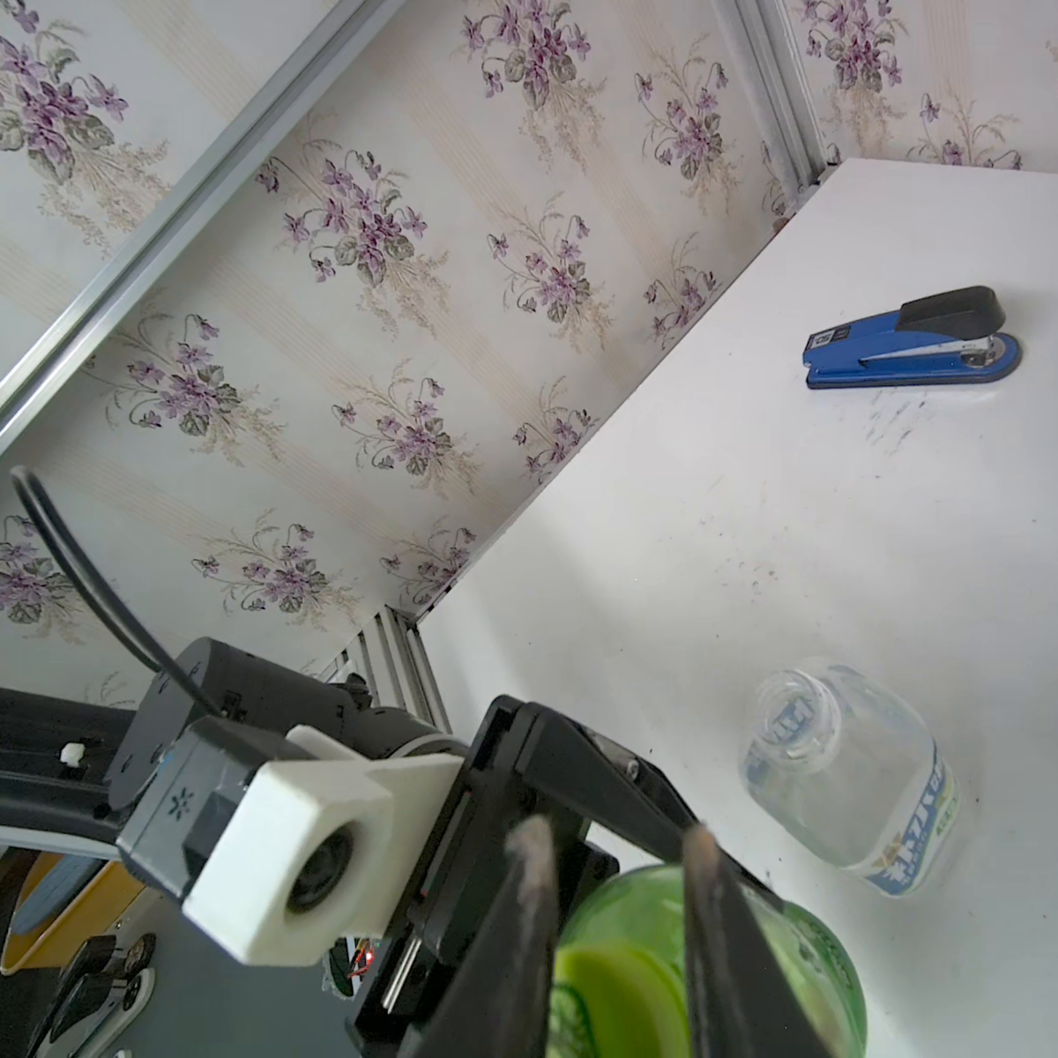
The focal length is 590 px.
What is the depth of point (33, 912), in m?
0.70
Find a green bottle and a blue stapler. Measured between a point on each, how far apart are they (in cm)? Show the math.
Green bottle: at (615, 1001), depth ≈ 9.1 cm
Blue stapler: at (933, 343), depth ≈ 43.8 cm
Offset in the image plane ≈ 30.7 cm
Depth offset = 43.8 - 9.1 = 34.7 cm
Straight-line distance = √(offset in the image plane² + depth offset²) = √(30.7² + 34.7²) = 46.3 cm
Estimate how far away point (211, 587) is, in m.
0.64
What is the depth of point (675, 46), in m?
0.62
